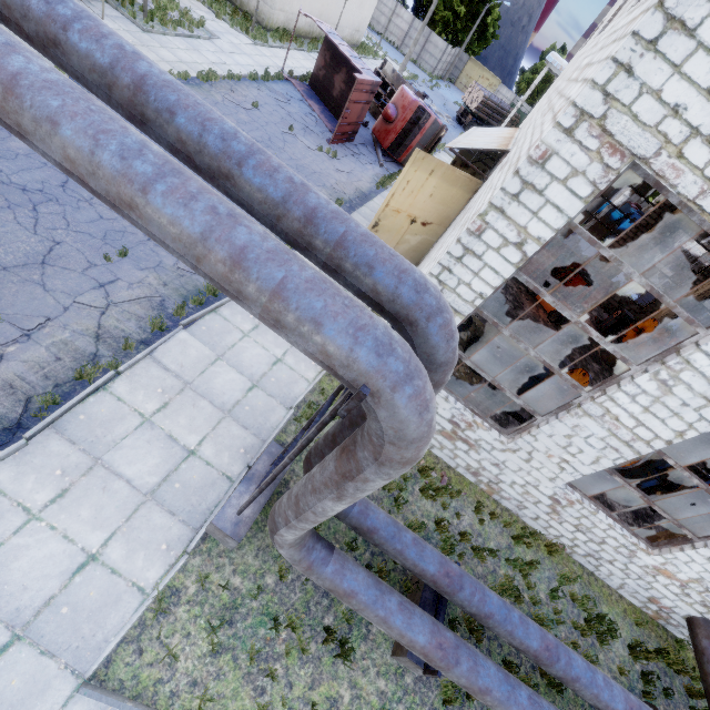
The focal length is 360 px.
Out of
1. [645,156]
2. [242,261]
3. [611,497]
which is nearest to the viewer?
[242,261]

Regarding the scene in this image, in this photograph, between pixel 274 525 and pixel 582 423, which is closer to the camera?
pixel 274 525

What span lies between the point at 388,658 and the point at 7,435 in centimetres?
727

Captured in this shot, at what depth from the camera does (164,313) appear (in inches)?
316

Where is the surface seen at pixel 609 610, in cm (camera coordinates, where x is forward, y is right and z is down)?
(924, 663, 666)

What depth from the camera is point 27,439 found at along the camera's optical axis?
5516mm

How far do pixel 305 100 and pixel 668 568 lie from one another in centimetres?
2471

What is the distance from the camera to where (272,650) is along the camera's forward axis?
18.1 feet

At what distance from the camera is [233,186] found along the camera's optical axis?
3.25 meters

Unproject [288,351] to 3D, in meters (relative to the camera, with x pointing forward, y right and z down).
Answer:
(9.11, -1.69, -0.10)

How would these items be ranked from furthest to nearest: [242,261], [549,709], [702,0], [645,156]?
[549,709], [645,156], [702,0], [242,261]

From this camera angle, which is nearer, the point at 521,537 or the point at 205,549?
the point at 205,549

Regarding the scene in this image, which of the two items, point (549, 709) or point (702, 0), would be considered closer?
point (702, 0)

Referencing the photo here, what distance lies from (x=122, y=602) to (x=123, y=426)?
2.72m

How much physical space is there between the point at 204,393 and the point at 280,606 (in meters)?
4.15

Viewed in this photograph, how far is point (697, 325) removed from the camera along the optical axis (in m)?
5.56

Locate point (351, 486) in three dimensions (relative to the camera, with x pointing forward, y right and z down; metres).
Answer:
(3.44, -0.04, 1.28)

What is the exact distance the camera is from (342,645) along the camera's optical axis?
19.4 ft

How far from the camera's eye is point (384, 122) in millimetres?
19969

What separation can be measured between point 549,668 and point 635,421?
474 cm

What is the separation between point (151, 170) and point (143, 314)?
6246 millimetres

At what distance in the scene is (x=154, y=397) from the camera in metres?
6.87

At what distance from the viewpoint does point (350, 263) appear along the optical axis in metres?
3.25
